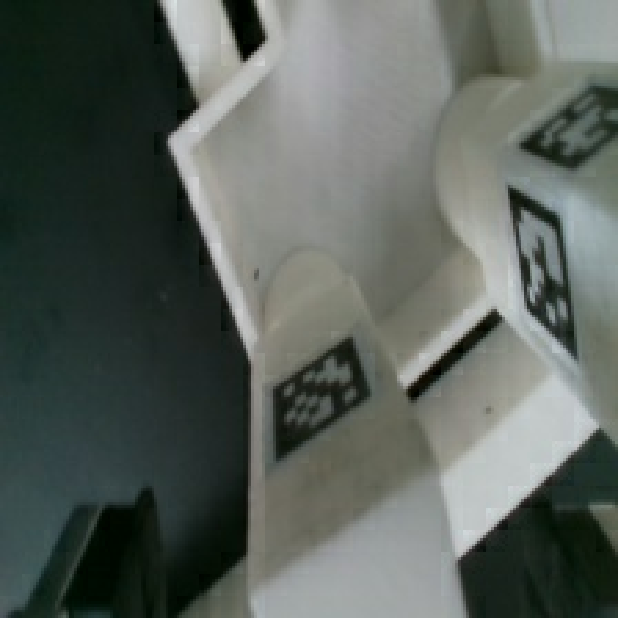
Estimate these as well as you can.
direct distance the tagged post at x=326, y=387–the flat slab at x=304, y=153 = 65 millimetres
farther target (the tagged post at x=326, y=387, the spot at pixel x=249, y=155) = The spot at pixel x=249, y=155
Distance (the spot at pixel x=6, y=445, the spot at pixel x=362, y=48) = 145 millimetres
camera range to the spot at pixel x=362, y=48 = 143 millimetres
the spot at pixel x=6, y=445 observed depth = 152 millimetres
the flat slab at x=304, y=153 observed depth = 147 millimetres
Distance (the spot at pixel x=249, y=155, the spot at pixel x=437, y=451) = 87 millimetres
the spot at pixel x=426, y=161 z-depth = 153 millimetres
